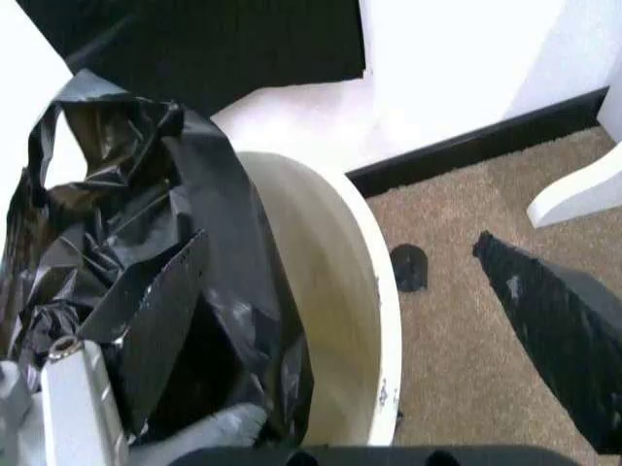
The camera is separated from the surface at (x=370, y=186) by 53 cm.
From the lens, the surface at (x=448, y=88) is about 43 cm away.
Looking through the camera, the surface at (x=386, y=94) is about 43 cm away.
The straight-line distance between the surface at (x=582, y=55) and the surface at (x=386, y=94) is 26 cm.
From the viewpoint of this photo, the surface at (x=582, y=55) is 42 cm away.
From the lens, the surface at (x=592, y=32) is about 39 cm away.
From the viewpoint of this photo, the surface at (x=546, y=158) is 49 cm away.
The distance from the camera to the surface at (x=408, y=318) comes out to 44 cm.
